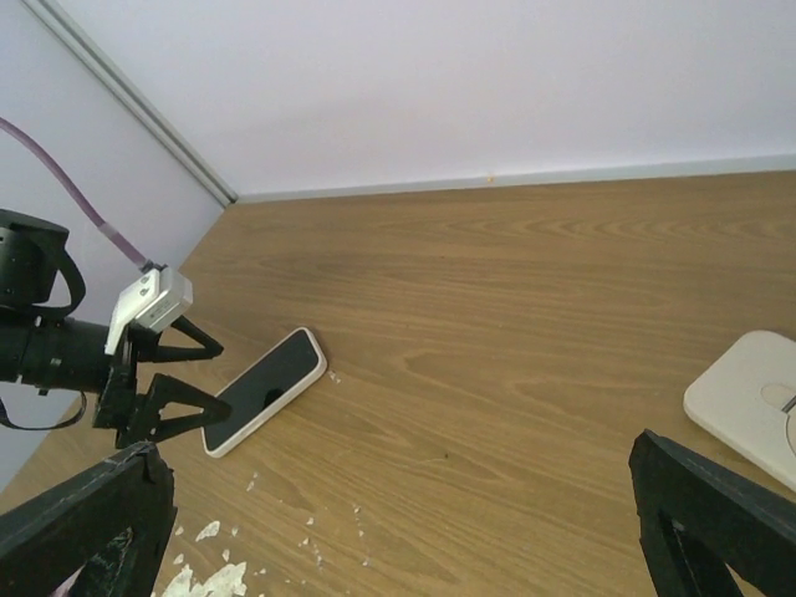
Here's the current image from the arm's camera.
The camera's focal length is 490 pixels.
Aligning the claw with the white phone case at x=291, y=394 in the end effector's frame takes 11 cm left and 23 cm down.
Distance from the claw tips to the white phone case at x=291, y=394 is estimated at 41 cm.
